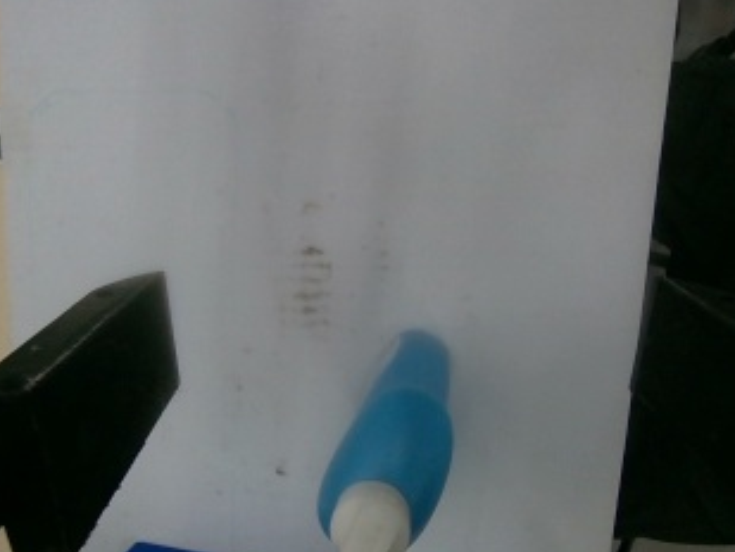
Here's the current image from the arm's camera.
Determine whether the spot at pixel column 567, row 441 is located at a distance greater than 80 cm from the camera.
no
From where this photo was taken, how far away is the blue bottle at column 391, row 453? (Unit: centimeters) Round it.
about 23 cm
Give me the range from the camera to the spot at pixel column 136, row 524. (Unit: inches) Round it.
about 17 in
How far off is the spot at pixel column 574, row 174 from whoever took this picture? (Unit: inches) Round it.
about 14 in
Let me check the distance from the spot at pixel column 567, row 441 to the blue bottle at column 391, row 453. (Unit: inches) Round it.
about 8 in
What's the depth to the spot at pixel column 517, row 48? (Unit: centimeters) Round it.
about 36 cm
